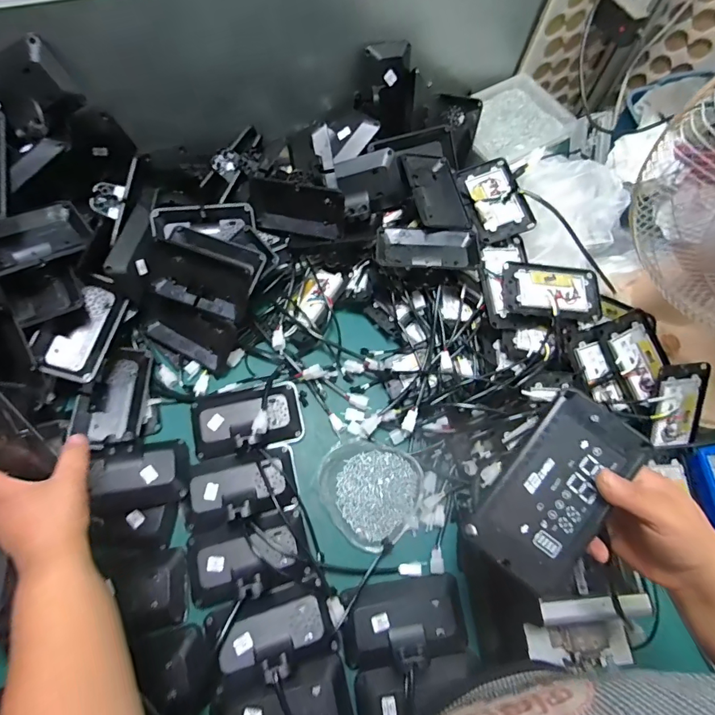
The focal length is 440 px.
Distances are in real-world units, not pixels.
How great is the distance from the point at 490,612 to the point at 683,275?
0.520 metres

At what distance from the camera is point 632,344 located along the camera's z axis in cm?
67.0

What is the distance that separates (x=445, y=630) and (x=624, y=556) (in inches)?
11.35

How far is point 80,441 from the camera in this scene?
44.1 centimetres

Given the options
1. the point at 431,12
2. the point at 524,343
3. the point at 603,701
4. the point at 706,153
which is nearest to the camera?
the point at 603,701

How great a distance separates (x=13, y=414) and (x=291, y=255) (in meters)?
0.457

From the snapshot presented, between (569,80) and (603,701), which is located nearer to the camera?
(603,701)

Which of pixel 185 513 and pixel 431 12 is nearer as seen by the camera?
pixel 185 513

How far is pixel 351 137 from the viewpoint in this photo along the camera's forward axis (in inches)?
28.52

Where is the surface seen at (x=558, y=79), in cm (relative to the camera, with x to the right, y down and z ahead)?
(42.0, -58.0, 92.4)

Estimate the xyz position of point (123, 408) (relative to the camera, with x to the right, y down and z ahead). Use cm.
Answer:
(-35.4, 7.7, 66.9)

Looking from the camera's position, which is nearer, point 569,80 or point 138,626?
point 138,626

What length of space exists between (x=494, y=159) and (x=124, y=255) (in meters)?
0.628

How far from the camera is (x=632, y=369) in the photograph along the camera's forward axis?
67.0 cm

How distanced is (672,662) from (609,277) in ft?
1.891

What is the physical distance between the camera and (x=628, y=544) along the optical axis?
1.244 feet

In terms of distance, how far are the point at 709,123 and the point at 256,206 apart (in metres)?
0.625

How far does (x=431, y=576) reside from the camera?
601mm

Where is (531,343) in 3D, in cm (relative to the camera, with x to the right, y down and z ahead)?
(27.2, -2.3, 69.3)

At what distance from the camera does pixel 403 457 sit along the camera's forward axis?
0.658m

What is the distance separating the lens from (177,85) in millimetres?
728

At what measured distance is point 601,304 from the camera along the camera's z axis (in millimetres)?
717

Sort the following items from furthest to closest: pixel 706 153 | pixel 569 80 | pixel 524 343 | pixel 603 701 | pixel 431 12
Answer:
pixel 569 80 > pixel 431 12 > pixel 524 343 > pixel 706 153 > pixel 603 701
